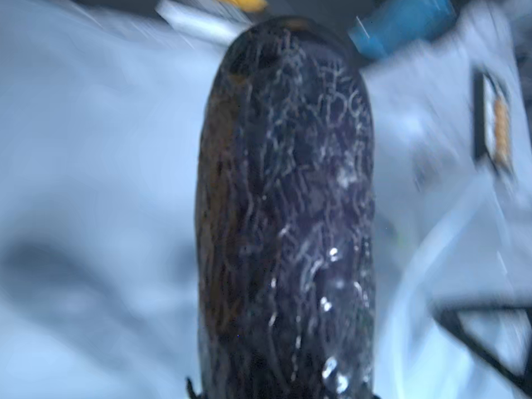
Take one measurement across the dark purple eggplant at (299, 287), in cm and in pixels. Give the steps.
True size ≈ 3.7 cm
Endpoints: (198, 287), (373, 287)
Size in the image = 373 - 198 = 175 px
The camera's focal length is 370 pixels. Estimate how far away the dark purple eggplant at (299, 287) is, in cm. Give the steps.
Depth = focal length · true size / size in the image = 370 · 3.7 / 175 = 7.8 cm
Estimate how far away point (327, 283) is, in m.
0.074
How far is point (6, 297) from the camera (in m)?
0.220
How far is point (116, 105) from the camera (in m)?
0.270
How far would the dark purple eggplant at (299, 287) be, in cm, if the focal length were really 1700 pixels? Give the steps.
Depth = focal length · true size / size in the image = 1700 · 3.7 / 175 = 35.9 cm
